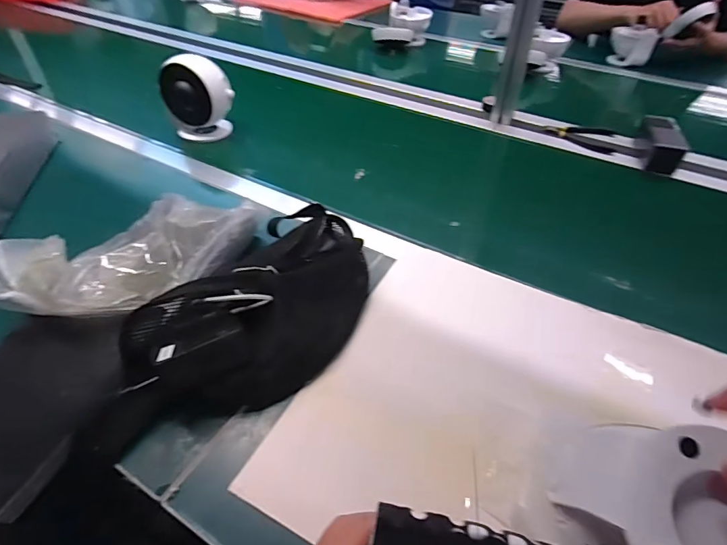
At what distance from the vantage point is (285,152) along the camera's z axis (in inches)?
47.71

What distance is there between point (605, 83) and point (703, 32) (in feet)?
0.804

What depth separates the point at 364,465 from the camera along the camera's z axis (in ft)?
1.170

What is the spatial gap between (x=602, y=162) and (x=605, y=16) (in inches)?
28.85

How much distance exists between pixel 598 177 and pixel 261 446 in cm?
77.3

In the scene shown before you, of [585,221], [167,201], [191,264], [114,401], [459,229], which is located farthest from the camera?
[459,229]

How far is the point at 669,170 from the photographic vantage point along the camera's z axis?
0.687 metres

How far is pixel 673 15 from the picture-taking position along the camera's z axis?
1.041 m

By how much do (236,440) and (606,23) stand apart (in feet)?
4.892

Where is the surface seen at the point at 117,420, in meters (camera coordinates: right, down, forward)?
(-0.207, 0.125, 0.355)

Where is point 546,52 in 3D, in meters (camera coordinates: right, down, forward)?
(0.468, -0.562, 1.014)

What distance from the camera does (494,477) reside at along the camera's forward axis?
1.091 feet

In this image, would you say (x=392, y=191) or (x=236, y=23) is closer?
(x=392, y=191)

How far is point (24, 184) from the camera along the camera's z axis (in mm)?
645

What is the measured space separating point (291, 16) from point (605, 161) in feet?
4.294

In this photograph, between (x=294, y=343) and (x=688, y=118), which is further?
(x=688, y=118)

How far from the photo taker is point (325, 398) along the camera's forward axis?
15.33 inches

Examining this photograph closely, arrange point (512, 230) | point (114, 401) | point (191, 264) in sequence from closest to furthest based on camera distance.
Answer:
point (114, 401) < point (191, 264) < point (512, 230)

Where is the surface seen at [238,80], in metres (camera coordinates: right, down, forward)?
(-0.334, -0.514, 1.114)

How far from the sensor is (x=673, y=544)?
19.1 cm

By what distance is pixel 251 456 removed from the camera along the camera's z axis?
35.2cm

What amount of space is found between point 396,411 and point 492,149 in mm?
758

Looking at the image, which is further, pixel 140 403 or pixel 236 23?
pixel 236 23
